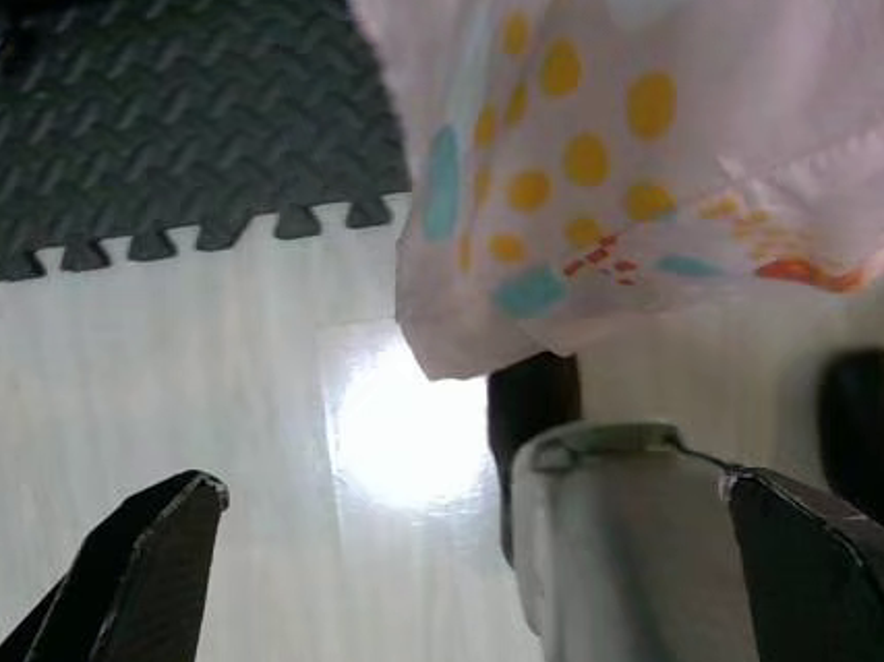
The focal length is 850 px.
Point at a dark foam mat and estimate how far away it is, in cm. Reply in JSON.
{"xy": [104, 127], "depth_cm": 61.3}
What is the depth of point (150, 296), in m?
0.657
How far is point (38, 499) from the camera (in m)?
0.703
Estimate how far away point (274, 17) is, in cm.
58.4
